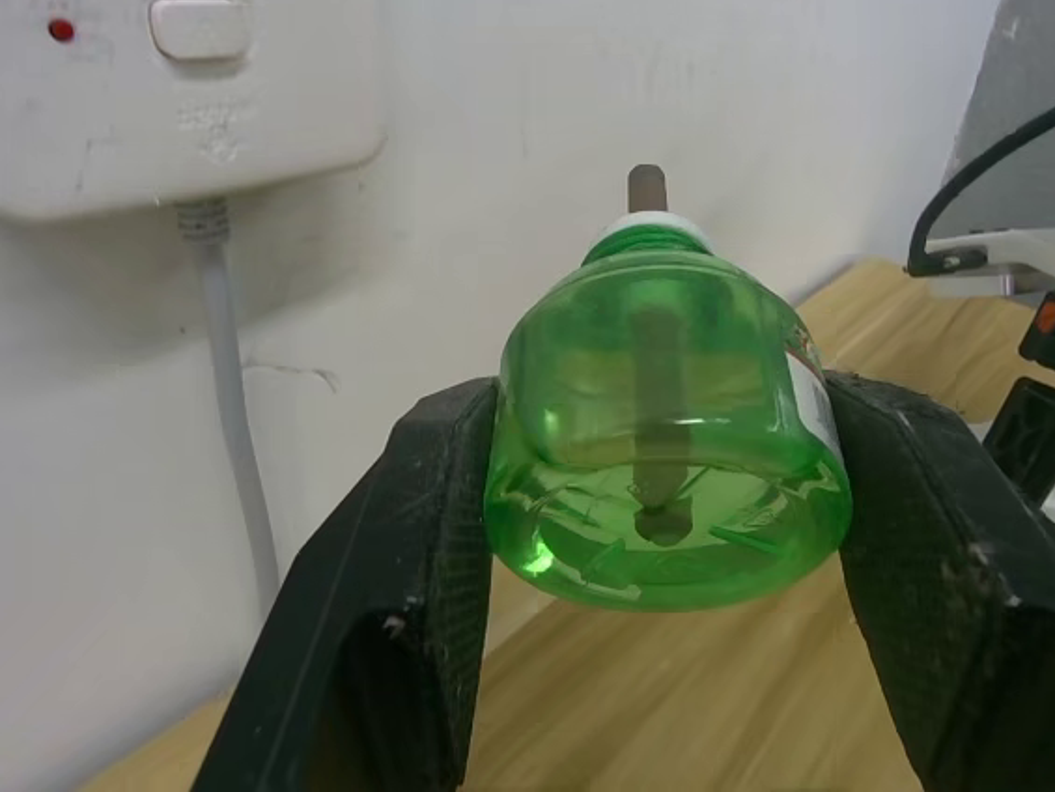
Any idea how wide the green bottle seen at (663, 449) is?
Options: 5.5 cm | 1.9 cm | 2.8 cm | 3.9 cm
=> 3.9 cm
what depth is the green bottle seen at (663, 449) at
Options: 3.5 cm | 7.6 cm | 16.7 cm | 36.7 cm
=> 7.6 cm
